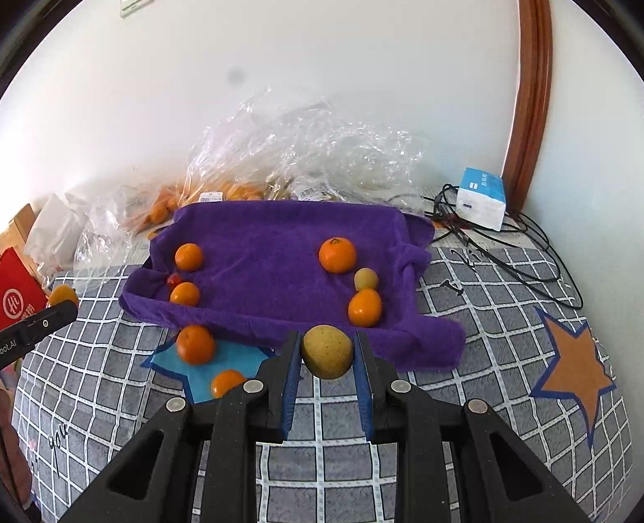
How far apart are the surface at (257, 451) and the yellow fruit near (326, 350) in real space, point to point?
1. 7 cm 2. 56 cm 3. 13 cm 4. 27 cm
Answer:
3
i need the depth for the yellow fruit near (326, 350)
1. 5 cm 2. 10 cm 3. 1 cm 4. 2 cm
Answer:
2
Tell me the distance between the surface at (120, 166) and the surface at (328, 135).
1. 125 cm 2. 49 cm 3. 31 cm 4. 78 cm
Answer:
2
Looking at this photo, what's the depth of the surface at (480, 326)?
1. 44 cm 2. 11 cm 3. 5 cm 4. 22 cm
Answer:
4
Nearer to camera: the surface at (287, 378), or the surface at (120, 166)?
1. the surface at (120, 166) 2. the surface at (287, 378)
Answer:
2
